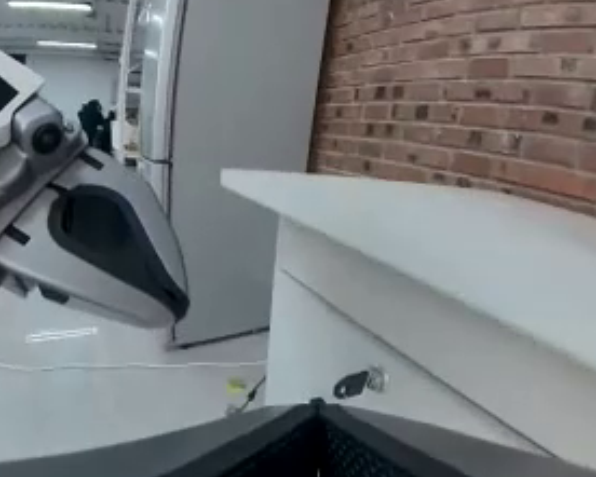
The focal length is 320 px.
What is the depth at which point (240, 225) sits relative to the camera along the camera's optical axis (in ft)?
3.780

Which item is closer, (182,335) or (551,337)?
(551,337)

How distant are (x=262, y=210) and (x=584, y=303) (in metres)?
1.114

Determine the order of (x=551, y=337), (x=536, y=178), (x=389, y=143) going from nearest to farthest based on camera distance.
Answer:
(x=551, y=337) → (x=536, y=178) → (x=389, y=143)

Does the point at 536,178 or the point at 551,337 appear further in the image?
the point at 536,178

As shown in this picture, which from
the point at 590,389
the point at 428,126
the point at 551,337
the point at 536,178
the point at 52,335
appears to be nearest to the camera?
the point at 551,337

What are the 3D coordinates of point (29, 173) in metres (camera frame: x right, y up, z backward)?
(-0.145, 0.035, -0.149)

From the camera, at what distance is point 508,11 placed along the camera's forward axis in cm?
59.3

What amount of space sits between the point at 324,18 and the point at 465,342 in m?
1.242

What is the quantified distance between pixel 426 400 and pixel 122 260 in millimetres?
216

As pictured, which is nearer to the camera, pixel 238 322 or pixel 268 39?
pixel 268 39

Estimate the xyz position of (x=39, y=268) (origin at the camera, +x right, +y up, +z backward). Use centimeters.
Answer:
(-12.8, -1.4, -14.0)

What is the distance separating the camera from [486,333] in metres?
0.151

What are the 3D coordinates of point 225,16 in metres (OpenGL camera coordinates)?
(-0.229, 0.681, -0.891)

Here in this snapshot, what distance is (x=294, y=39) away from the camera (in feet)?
3.382

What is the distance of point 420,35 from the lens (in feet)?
2.690

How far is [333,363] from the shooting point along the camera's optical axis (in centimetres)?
26.6

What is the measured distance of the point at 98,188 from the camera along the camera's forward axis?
0.181 meters

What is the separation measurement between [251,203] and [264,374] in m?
0.606

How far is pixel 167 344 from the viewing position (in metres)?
1.146

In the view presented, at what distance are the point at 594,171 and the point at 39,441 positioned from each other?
57.41 inches

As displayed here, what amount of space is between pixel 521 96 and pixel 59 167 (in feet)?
2.672

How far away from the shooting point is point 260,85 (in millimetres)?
1025
